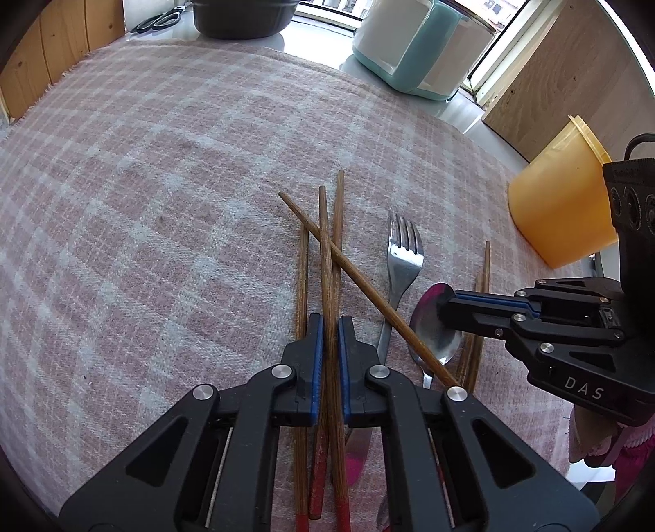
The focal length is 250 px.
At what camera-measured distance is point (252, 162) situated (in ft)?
0.504

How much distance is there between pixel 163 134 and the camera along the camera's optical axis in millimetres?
142

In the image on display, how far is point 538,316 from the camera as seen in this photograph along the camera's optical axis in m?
0.103

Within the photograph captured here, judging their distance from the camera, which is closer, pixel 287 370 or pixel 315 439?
pixel 287 370

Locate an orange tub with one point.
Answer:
(560,204)

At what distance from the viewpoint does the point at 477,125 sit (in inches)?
12.18

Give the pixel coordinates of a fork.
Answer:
(403, 261)

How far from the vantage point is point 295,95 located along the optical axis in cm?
19.6

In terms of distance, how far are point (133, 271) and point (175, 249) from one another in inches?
1.12

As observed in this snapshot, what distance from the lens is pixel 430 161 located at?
211 millimetres

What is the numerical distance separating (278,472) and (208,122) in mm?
232

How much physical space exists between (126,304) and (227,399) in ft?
0.275

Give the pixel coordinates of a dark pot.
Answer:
(242, 19)

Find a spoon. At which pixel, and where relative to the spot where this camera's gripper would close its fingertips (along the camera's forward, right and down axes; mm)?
(434,327), offset (7, 63, 7)

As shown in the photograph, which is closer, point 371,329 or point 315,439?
point 315,439

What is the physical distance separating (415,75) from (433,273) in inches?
8.25

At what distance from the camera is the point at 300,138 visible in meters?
0.174

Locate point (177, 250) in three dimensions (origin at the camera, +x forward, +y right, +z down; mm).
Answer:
(119, -82, -4)

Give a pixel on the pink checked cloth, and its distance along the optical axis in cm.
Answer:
(163, 204), 12.5 cm

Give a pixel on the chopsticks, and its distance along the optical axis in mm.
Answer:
(327,261), 134 mm

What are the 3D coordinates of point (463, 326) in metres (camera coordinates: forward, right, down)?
(0.123, 0.075, 0.038)

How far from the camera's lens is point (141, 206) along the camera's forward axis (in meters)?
0.120
